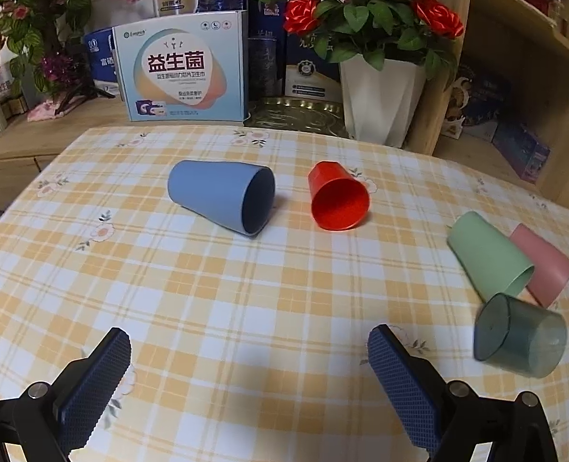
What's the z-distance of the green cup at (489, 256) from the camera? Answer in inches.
10.2 in.
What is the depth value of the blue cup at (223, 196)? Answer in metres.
0.275 m.
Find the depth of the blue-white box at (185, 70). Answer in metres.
0.506 m.
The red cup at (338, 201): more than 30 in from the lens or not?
No.
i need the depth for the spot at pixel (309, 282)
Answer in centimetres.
28.0 cm.
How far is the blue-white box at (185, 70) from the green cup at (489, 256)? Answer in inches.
23.4 in.
